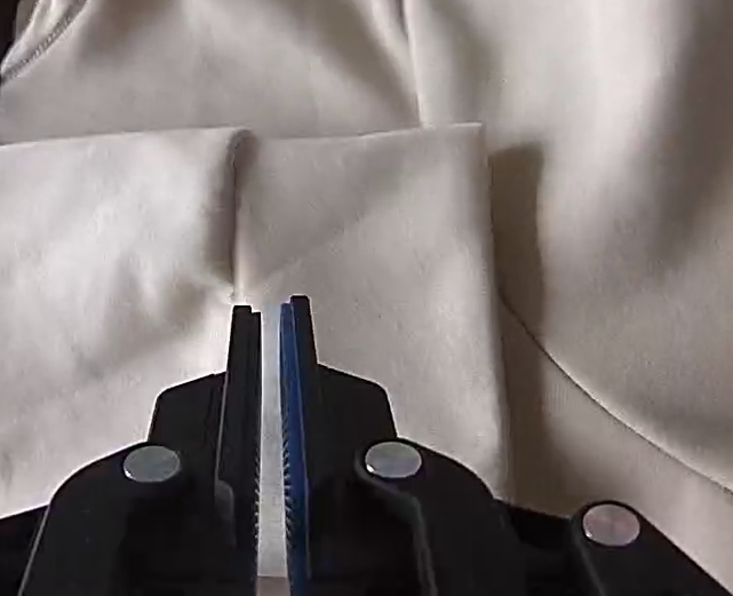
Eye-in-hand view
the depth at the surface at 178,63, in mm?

Depth: 234 millimeters.

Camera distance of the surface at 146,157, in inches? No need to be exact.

8 inches from the camera.

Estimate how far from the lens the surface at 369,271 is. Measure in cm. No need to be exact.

I'd say 18 centimeters.

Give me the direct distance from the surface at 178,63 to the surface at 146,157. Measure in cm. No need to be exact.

Estimated: 5 centimeters.

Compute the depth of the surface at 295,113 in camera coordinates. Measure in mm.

Depth: 212 millimeters.

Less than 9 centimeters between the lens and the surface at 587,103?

No

